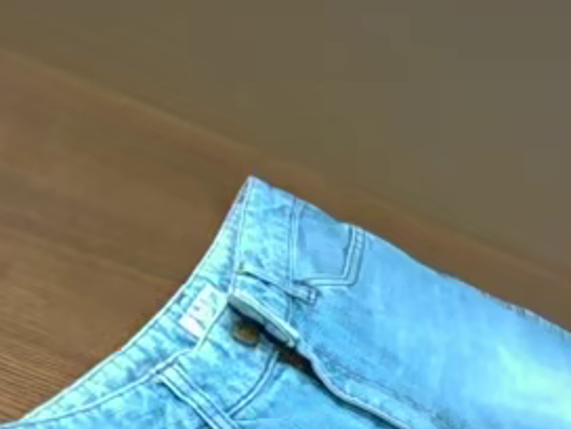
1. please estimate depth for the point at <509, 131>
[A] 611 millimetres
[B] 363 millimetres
[A] 611 millimetres
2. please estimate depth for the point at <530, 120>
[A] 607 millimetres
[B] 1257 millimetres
[A] 607 millimetres
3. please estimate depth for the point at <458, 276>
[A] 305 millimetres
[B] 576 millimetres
[B] 576 millimetres
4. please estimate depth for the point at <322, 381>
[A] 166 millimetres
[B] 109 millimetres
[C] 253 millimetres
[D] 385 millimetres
[D] 385 millimetres
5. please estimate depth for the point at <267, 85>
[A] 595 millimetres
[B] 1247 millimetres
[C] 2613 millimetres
[A] 595 millimetres
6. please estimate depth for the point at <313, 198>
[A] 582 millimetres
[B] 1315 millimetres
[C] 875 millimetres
[A] 582 millimetres
